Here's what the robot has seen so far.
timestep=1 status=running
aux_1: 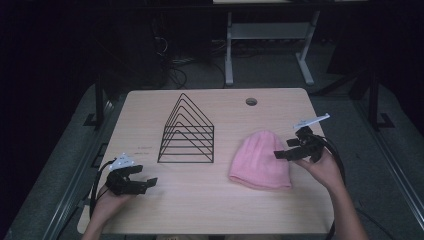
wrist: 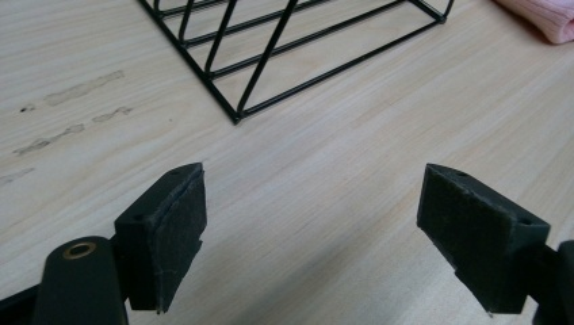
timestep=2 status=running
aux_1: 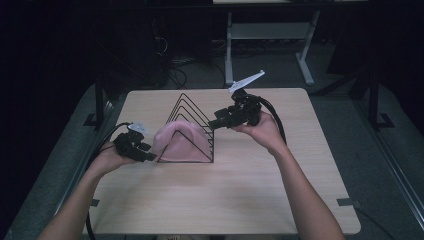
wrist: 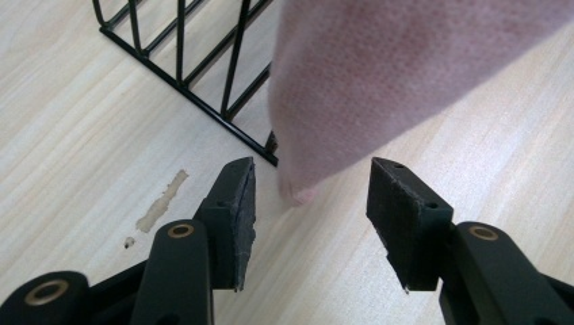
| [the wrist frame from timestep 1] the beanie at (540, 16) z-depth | 23.5 cm. |
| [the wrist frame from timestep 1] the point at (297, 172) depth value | 14.6 cm. |
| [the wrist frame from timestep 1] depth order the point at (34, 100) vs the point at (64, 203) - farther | The point at (34, 100). |
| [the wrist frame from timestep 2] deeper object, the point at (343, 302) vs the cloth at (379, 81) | The point at (343, 302). |
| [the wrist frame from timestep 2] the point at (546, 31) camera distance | 4.7 cm. |
